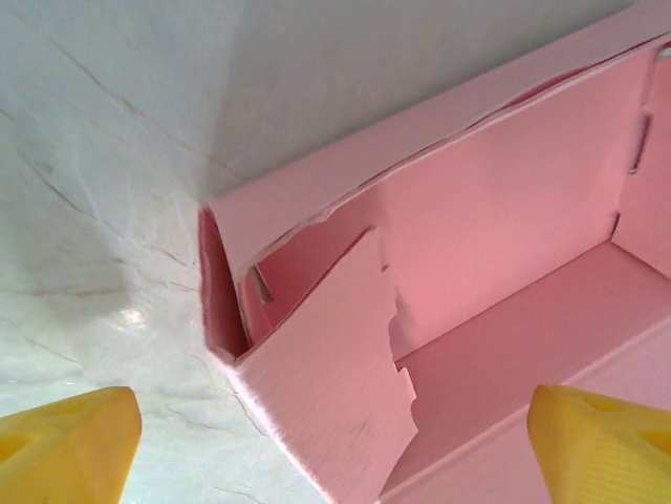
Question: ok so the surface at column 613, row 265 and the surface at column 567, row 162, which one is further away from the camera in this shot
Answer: The surface at column 613, row 265

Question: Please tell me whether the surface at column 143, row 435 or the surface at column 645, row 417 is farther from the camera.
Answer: The surface at column 143, row 435

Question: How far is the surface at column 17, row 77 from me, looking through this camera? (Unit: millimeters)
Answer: About 70 millimeters

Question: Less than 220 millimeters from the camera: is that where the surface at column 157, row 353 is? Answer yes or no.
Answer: Yes

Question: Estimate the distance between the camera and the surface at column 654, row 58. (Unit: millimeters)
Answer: About 131 millimeters

